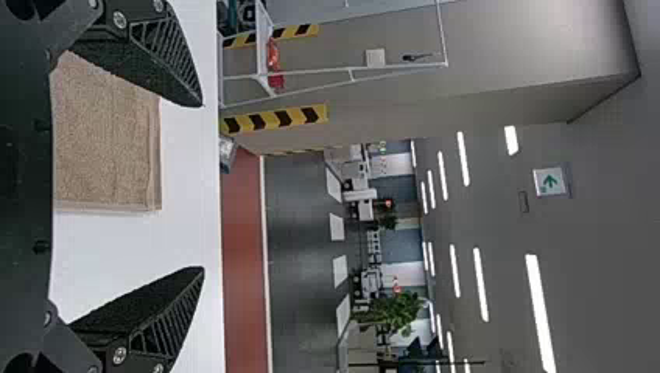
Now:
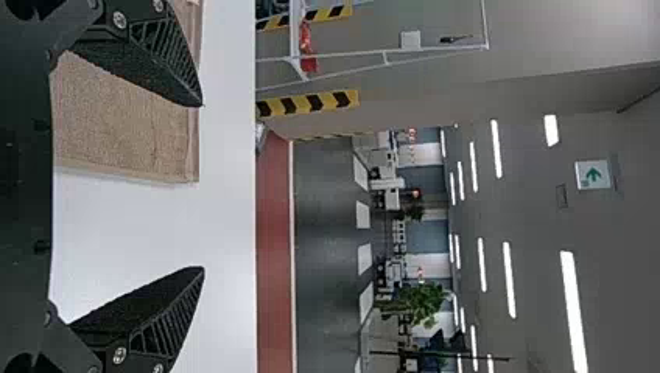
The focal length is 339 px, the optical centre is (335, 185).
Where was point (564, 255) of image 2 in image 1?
[529, 258]
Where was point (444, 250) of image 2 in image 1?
[418, 259]
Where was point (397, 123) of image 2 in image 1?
[366, 138]
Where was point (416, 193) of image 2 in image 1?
[388, 203]
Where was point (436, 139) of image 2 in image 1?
[407, 149]
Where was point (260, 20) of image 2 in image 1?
[227, 38]
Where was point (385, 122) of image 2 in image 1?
[355, 136]
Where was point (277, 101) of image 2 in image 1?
[246, 118]
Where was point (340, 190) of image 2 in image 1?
[313, 203]
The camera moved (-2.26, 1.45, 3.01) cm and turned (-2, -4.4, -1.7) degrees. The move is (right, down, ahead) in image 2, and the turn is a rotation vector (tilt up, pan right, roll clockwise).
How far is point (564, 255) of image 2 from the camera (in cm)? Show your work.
Same point in image 1: (529, 258)
Lens distortion: small
With the camera's turn undone = (529, 258) rotated by (2, 4.4, 1.7) degrees = (561, 255)
Parallax in x = 561 - 564 = -3 px, too small to triangulate
Depth: about 357.6 cm
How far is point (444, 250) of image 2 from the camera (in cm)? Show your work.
Same point in image 1: (418, 259)
Lens distortion: small
With the camera's turn undone = (418, 259) rotated by (2, 4.4, 1.7) degrees = (443, 251)
Parallax in x = 443 - 444 = -1 px, too small to triangulate
Depth: about 1151.1 cm
